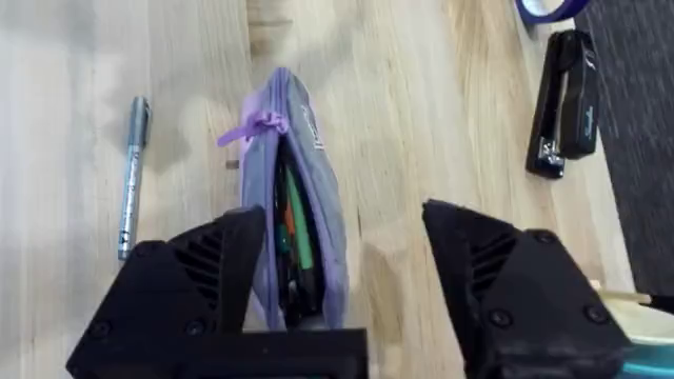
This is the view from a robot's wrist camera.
(1) So how long's the black stapler?
Solution: Around 6.7 inches.
(2) How wide does the hand have to open to take the black stapler?
Solution: Around 2.7 inches.
(3) The black stapler is how far from the camera?
Solution: Around 16.4 inches.
